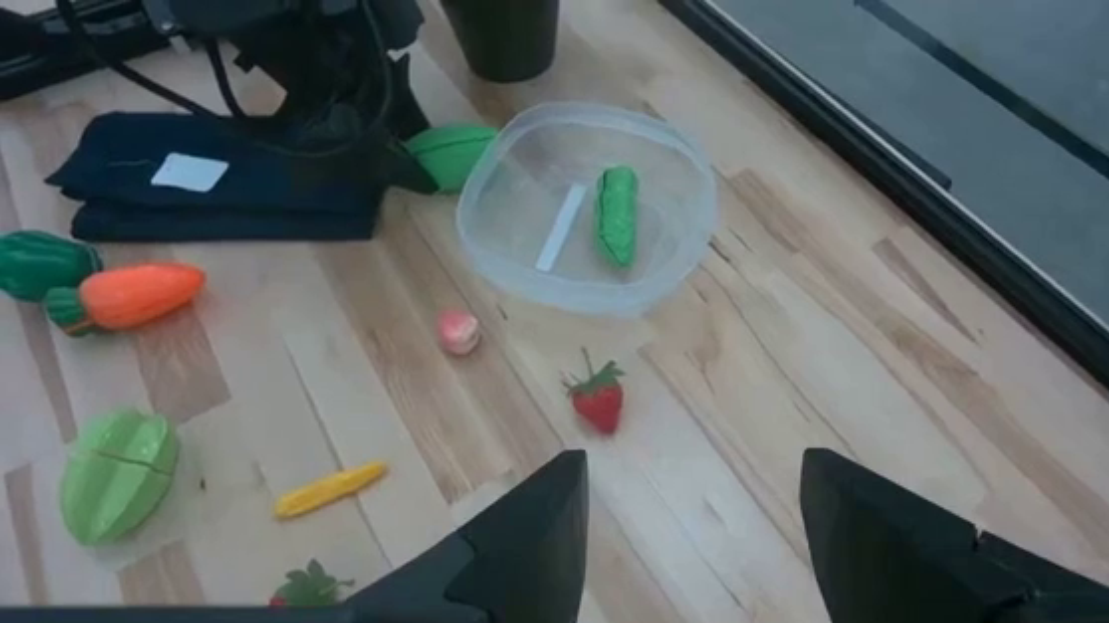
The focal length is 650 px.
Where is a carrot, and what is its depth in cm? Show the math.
Position in the image: (130, 295)
Opposite edges: (120, 269), (130, 326)
Apparent size = √((130 − 120)² + (326 − 269)²) = 58 px
True size ≈ 3.8 cm
Depth = focal length × true size ÷ apparent size = 650 × 3.8 ÷ 58 = 42.6 cm
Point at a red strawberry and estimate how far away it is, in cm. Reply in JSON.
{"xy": [596, 395], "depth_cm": 40.1}
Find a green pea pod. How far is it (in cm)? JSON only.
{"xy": [618, 186], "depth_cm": 47.7}
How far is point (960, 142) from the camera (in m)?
1.88
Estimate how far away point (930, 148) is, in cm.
186.7
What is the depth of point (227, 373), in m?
0.43
